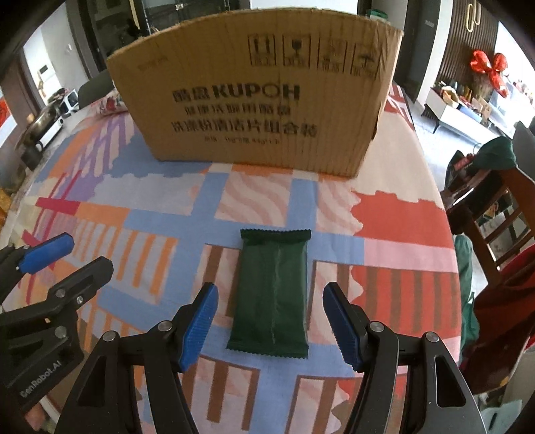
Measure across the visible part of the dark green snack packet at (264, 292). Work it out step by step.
Actual span ≈ 4.7 cm
Opposite edges: (237, 292), (306, 293)
Span in pixels = √((306 - 237)² + (293 - 292)²) = 69 px
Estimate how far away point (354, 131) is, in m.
0.136
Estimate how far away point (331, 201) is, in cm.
17.7
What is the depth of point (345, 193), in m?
0.181
